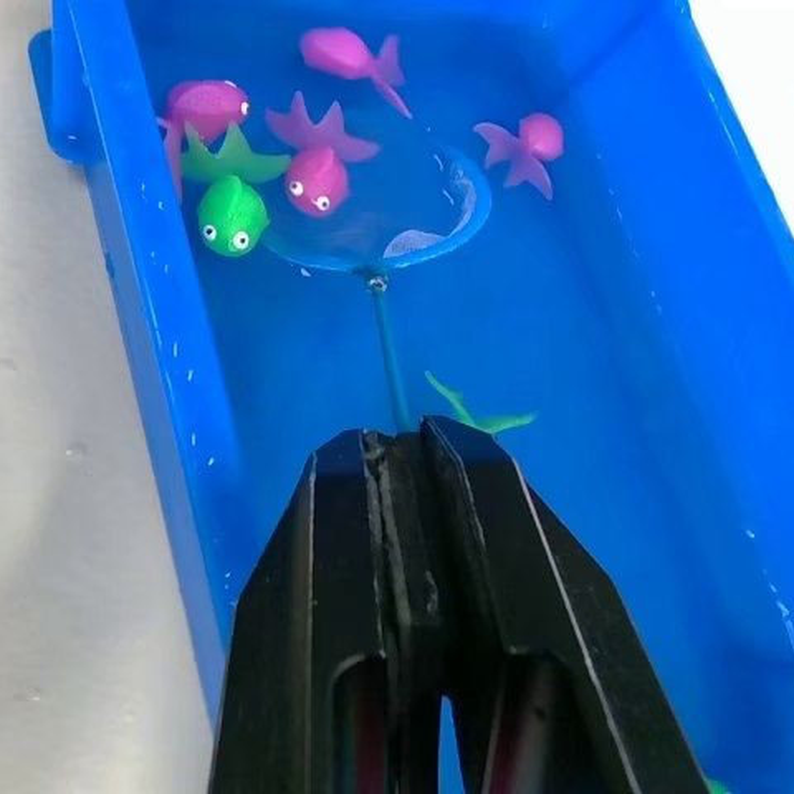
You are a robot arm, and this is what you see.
How wide is the pink fish located at (313, 177), so I know how far to open the claw? Roughly is fine. Write numbers in words.
two centimetres
Guess how far the pink fish located at (313, 177) is from the lens. Roughly is fine. Write numbers in words.
nineteen centimetres
